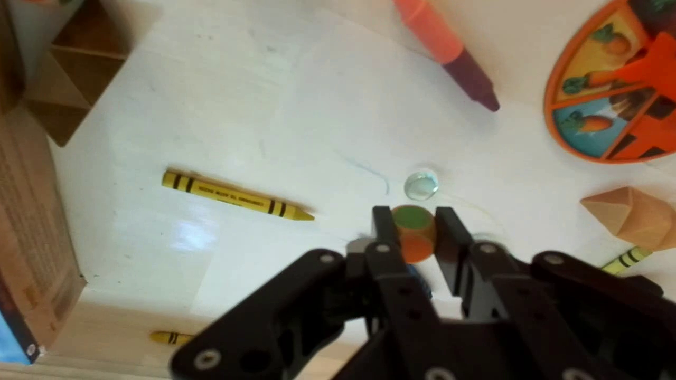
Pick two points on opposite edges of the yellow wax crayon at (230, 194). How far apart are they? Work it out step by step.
Physical size ≈ 8.5 cm
Edge pixels: (163, 177), (314, 217)
Apparent size = √((314 − 163)² + (217 − 177)²) = 156 px
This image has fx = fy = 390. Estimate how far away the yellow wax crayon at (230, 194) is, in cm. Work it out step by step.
Distance = focal length × physical size / apparent size = 390 × 8.5 / 156 = 21.2 cm
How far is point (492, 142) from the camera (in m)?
0.191
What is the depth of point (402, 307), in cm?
9.2
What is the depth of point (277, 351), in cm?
8.6
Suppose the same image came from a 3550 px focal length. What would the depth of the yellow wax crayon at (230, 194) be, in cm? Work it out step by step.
Distance = focal length × physical size / apparent size = 3550 × 8.5 / 156 = 193.4 cm
